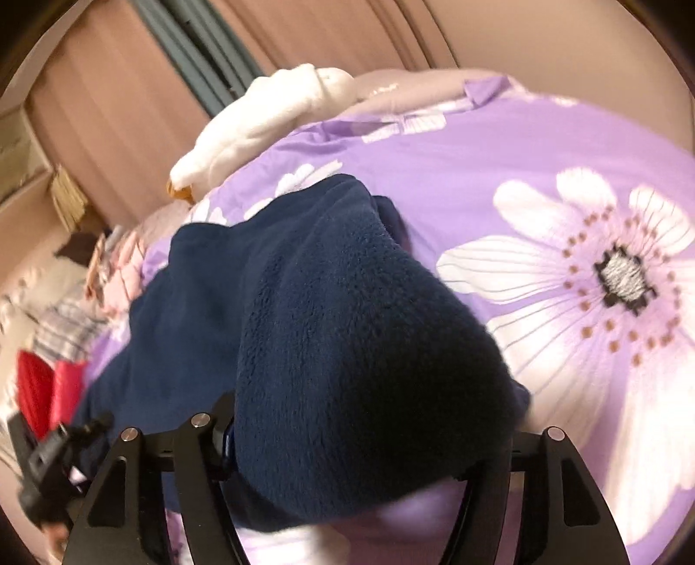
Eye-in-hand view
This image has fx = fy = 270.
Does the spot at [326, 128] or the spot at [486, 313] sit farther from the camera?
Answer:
spot at [326, 128]
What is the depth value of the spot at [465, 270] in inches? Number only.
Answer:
6.8
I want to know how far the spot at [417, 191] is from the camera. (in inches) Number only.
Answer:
10.5
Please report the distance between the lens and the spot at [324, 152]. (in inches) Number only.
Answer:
19.7
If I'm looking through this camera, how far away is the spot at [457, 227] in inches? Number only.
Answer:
7.9
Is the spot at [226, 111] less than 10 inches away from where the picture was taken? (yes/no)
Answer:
No
